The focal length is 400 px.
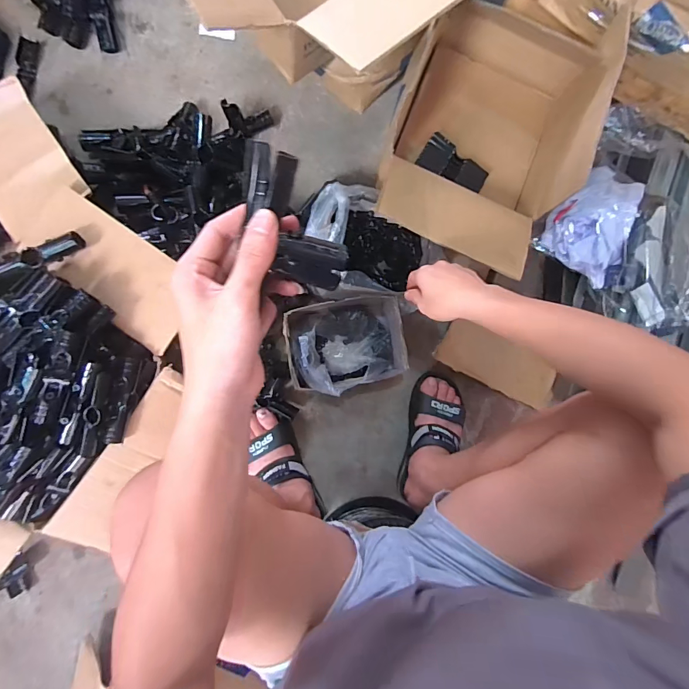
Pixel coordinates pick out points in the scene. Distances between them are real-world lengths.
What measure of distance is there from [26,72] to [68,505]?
2.544 ft

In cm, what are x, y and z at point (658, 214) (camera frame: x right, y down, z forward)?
(56.8, -23.6, 72.5)

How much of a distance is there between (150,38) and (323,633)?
100.7 centimetres

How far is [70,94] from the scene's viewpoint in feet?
2.48

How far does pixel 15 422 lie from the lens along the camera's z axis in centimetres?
53.2

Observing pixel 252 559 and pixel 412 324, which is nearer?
pixel 252 559

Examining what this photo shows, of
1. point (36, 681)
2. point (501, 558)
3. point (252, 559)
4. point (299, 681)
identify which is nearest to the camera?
point (299, 681)

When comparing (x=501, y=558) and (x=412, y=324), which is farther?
(x=412, y=324)

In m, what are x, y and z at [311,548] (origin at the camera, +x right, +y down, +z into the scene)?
(-0.040, 0.246, 0.484)

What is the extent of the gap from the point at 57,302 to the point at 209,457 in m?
0.42

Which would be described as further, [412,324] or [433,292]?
[412,324]

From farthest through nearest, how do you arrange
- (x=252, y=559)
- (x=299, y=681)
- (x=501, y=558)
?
(x=501, y=558) → (x=252, y=559) → (x=299, y=681)

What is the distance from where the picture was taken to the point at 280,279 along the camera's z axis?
29.8 cm

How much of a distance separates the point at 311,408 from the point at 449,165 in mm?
529

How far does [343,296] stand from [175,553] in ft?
1.64

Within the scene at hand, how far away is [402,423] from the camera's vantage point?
0.80 meters

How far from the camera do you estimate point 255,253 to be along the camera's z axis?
0.852ft

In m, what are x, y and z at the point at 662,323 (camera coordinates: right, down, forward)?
(0.565, -0.038, 0.712)

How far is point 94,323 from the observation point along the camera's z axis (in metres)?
0.57

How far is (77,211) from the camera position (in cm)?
60.0

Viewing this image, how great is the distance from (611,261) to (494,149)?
0.30 meters

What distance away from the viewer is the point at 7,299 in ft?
1.89

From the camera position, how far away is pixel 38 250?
572 millimetres
